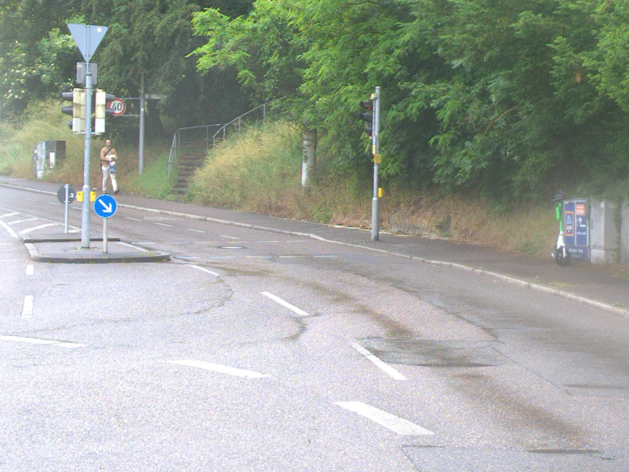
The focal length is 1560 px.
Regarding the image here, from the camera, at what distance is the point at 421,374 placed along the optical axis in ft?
44.6

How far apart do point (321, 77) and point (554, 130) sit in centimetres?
1110

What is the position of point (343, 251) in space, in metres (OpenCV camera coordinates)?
(0.58, 0.31, 31.56)

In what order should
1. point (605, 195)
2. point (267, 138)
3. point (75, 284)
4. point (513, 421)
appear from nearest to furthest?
point (513, 421), point (75, 284), point (605, 195), point (267, 138)

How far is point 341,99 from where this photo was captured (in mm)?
36843

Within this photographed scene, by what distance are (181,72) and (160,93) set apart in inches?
50.7

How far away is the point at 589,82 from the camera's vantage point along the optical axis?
24029 mm

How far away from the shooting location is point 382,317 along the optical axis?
18.5 m

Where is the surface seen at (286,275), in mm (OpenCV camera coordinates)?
(-445, 625, 25011)

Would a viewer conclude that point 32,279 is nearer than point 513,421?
No

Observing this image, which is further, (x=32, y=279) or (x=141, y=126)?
(x=141, y=126)

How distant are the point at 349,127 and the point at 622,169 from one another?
39.8 ft

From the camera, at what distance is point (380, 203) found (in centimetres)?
3834

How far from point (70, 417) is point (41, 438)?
28.2 inches

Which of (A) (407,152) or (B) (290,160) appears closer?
(A) (407,152)

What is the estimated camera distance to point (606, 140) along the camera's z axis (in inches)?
1053

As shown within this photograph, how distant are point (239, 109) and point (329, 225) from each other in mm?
17105

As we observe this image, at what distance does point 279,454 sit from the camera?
943cm

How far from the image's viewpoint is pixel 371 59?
35.2 metres

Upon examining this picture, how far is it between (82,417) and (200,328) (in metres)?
6.13

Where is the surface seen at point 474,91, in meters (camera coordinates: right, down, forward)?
(3.23, -2.90, 31.38)

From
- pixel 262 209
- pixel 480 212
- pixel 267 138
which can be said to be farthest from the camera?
pixel 267 138

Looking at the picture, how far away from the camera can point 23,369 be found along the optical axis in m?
13.7
